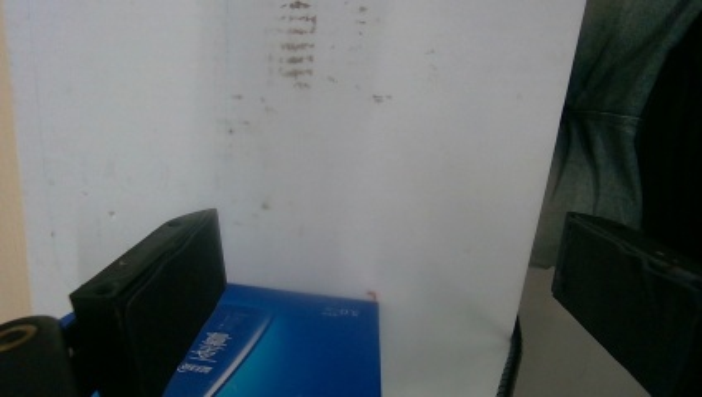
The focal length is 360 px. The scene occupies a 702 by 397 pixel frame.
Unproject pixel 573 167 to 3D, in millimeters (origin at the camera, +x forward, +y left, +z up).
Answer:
(434, -270, 38)

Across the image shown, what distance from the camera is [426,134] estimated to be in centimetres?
32.3

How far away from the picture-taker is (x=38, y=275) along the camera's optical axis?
0.371 meters

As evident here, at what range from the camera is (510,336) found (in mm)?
361

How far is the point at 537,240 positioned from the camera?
453 millimetres

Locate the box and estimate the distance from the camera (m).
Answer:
(285,348), 0.271 m

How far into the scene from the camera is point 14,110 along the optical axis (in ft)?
1.102

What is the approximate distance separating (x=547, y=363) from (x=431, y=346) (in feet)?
3.236

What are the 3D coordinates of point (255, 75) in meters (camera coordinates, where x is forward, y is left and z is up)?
(0.319, 0.085, 0.110)

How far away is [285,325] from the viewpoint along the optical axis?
0.300 meters

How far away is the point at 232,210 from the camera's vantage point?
34.6 cm

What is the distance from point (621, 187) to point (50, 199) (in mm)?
614

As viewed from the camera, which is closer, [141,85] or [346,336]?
[346,336]

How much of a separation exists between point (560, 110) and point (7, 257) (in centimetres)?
56.0

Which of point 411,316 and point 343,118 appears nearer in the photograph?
point 343,118

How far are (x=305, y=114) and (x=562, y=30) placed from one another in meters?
0.231

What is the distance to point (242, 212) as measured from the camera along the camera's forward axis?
0.346 metres
